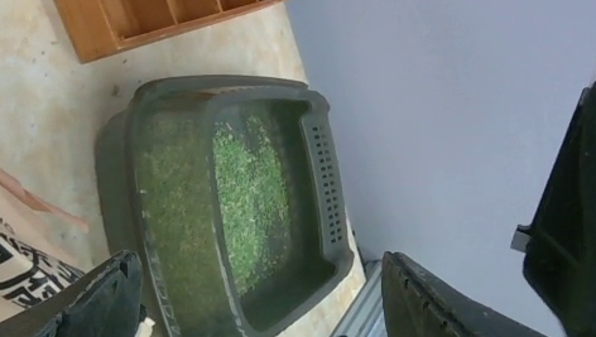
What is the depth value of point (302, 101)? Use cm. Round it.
Seen from the camera, point (302, 101) lies at a depth of 65 cm.
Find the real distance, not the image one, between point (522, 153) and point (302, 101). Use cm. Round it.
Point (522, 153) and point (302, 101) sit about 38 cm from each other.
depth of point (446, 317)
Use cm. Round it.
The photo places point (446, 317) at a depth of 10 cm.
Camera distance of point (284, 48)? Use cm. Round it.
Point (284, 48) lies at roughly 81 cm from the camera.
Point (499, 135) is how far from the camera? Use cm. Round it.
Point (499, 135) lies at roughly 84 cm from the camera.
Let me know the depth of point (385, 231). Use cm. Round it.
Point (385, 231) appears at a camera distance of 98 cm.
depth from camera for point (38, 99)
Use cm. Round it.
The estimated depth of point (38, 99) from the camera is 43 cm.
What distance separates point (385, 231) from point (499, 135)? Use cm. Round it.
The distance of point (385, 231) from point (499, 135) is about 26 cm.
